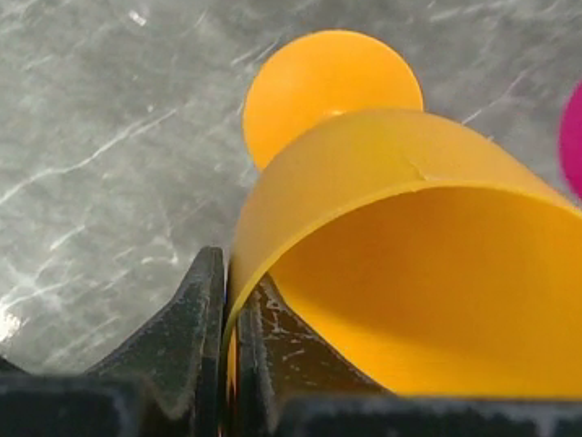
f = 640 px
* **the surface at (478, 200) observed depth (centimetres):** 17.4
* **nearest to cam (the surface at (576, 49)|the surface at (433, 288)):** surface at (433, 288)
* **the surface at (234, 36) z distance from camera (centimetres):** 42.4
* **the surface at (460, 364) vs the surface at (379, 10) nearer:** surface at (460, 364)
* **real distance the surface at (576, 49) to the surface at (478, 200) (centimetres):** 38.7
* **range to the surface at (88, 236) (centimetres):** 41.6
